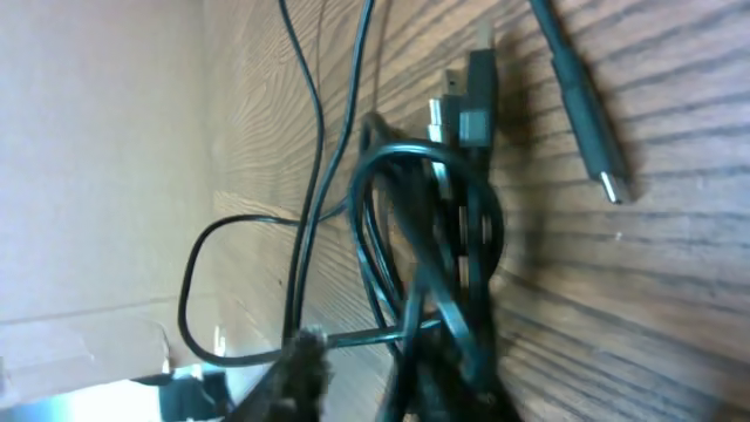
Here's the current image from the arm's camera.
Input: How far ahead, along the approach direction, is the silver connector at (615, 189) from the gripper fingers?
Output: About 0.5in.
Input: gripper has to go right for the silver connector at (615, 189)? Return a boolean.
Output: True
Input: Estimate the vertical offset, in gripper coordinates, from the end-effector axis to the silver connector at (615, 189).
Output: Up: 1.5in.
